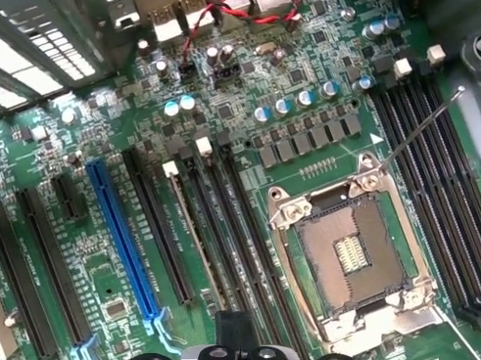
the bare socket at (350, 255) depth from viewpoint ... 22.0 centimetres
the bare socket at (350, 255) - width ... 7.8 centimetres
